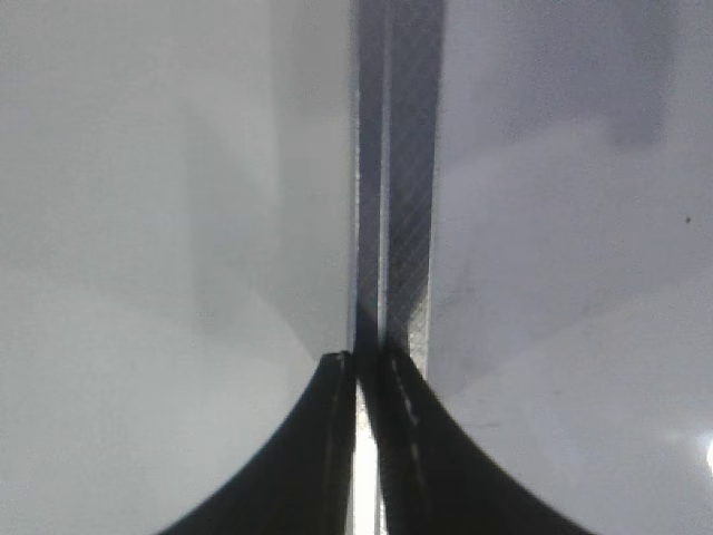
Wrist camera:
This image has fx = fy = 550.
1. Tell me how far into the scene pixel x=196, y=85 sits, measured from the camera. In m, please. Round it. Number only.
0.12
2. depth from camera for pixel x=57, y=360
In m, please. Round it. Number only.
0.13
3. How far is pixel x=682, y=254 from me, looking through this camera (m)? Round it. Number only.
0.13
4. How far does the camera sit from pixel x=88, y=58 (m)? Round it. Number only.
0.11
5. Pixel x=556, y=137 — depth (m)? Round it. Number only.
0.12
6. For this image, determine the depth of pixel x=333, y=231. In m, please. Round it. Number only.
0.13
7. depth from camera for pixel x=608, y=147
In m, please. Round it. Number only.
0.12
